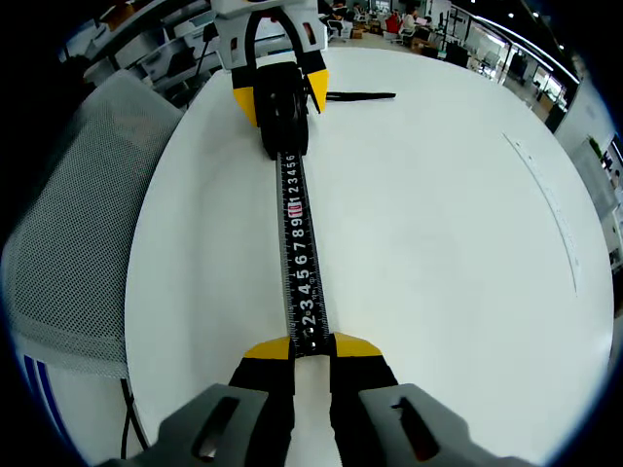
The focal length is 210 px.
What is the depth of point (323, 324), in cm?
11.7
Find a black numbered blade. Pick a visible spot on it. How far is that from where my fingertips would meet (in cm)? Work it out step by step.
Where the fingertips would meet: at (321, 334), depth ~ 12.5 cm
Black numbered blade: at (304, 296), depth ~ 12.5 cm
Ahead = object depth - fingertip depth = 12.5 - 12.5 = 0.0 cm
Right of the fingertips ~ -1.1 cm
Down from the fingertips ~ -2.7 cm
Total distance = sqrt(ahead**2 + right**2 + down**2) = sqrt(0.0**2 + (-1.1)**2 + (-2.7)**2) = 2.9 cm
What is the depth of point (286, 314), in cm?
12.4
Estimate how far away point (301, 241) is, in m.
0.141
